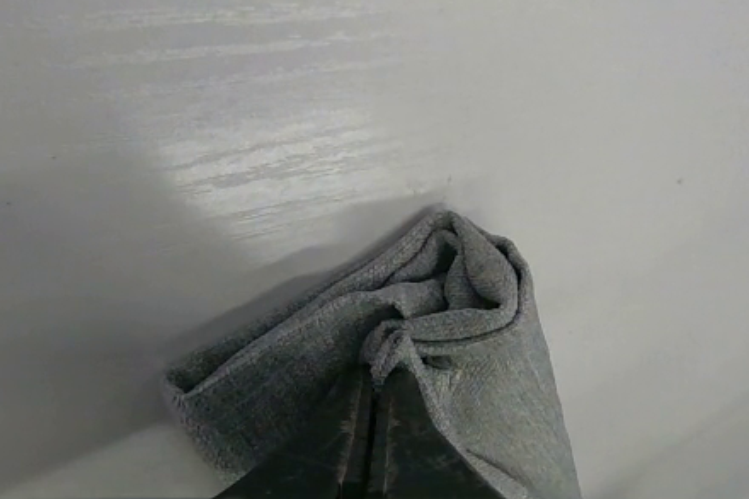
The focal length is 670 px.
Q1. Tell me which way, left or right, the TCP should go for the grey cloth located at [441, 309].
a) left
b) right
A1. b

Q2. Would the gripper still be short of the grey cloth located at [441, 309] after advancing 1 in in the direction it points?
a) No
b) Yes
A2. a

